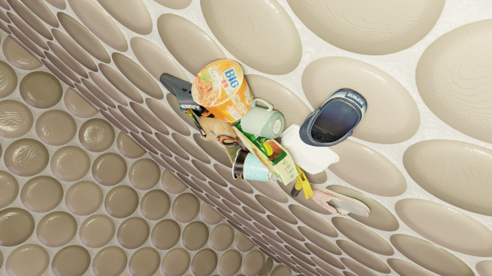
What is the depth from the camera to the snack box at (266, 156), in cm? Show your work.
Edges: (239, 122), (295, 179)
True size parallel to the image plane ≈ 24.6 cm
Apparent size = sqrt((295 - 239)^2 + (179 - 122)^2) = 80 px
Focal length ≈ 350 px
Distance from the camera = focal length * true size / apparent size = 350 * 24.6 / 80 = 107.6 cm
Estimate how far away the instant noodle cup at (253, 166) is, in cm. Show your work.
Edges: (232, 172), (271, 173)
True size parallel to the image plane ≈ 13.3 cm
Apparent size = sqrt((271 - 232)^2 + (173 - 172)^2) = 39 px
Distance from the camera = focal length * true size / apparent size = 350 * 13.3 / 39 = 119.4 cm
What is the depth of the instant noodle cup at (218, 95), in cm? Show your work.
Edges: (227, 58), (227, 122)
True size parallel to the image plane ≈ 17.3 cm
Apparent size = 122 - 58 = 64 px
Distance from the camera = focal length * true size / apparent size = 350 * 17.3 / 64 = 94.6 cm
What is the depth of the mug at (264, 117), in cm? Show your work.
Edges: (248, 111), (281, 133)
True size parallel to the image plane ≈ 11.5 cm
Apparent size = sqrt((281 - 248)^2 + (133 - 111)^2) = 40 px
Distance from the camera = focal length * true size / apparent size = 350 * 11.5 / 40 = 100.6 cm
